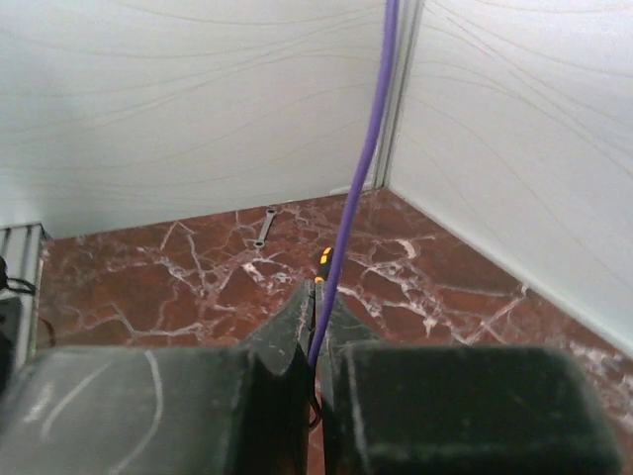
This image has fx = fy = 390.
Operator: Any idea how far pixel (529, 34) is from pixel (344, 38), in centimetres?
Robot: Approximately 33.0 cm
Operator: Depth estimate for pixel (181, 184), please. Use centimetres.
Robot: Approximately 75.2 cm
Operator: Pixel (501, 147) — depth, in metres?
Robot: Approximately 0.670 m
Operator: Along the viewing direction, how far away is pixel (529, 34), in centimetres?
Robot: Approximately 59.0 cm
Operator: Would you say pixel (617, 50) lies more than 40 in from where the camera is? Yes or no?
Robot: No
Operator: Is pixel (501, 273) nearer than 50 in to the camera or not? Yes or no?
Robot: Yes
